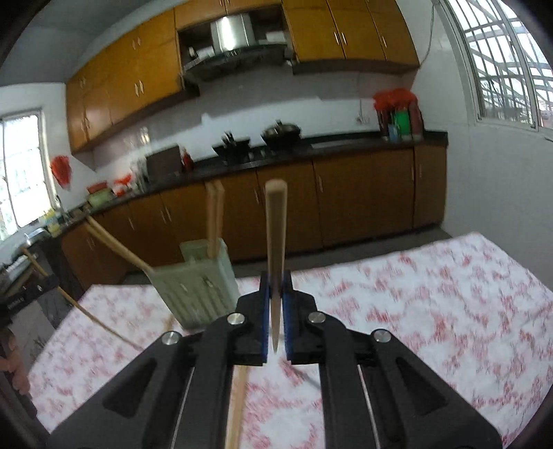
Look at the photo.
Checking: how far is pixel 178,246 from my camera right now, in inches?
~63.6 in.
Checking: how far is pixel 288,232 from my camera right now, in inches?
~61.2 in.
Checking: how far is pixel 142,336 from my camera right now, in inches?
~12.6 in.
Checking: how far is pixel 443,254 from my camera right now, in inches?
~15.2 in.
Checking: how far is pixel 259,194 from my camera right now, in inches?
~56.9 in.
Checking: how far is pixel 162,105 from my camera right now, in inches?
~59.4 in.
